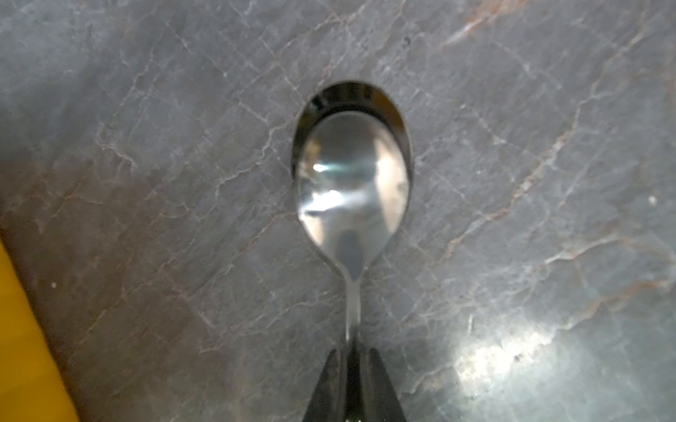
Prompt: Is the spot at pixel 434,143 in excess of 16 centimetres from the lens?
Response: no

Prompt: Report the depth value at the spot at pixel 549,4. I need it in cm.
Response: around 8.6 centimetres

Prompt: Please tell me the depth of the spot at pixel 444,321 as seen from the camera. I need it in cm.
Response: around 9.4 centimetres

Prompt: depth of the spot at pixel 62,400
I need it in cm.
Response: around 10.9 centimetres

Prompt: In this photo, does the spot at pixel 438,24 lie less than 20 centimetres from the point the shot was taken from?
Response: yes

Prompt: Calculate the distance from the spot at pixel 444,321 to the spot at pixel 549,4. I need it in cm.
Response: around 10.8 centimetres

